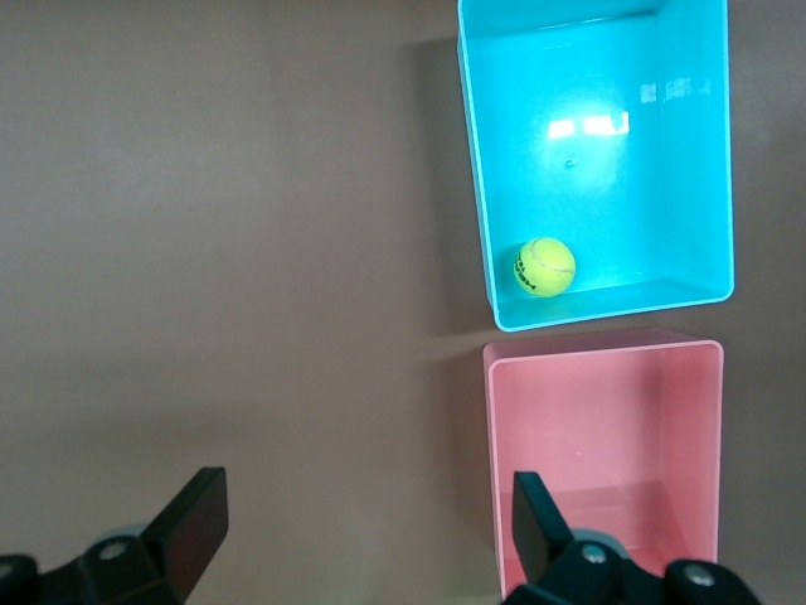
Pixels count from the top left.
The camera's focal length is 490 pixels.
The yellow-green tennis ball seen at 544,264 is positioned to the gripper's right.
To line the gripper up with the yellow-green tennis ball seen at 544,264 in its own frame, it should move 16.2 cm to the right and 6.1 cm up.
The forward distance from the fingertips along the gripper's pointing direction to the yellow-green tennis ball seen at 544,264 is 36.4 cm.
